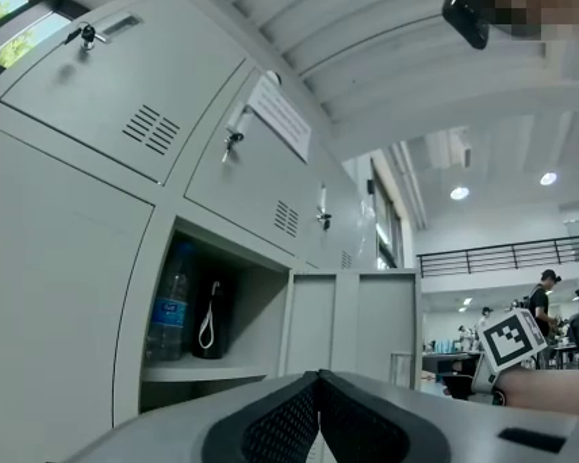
<question>The door at 352,318 is how far from the camera (m)? Return JSON.</question>
<answer>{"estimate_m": 0.331}</answer>
<question>The spot at pixel 384,337 is how far from the camera (m)? Return JSON.</question>
<answer>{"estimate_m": 0.300}</answer>
<question>The spot at pixel 482,251 is how far from the camera (m)? Return JSON.</question>
<answer>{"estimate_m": 4.346}</answer>
<question>The spot at pixel 288,402 is how far from the camera (m)? Return JSON.</question>
<answer>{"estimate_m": 0.065}</answer>
<question>The spot at pixel 480,389 is how far from the camera (m)? Return JSON.</question>
<answer>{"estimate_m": 0.146}</answer>
<question>The spot at pixel 459,249 is how far from the camera (m)? Return JSON.</question>
<answer>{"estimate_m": 4.691}</answer>
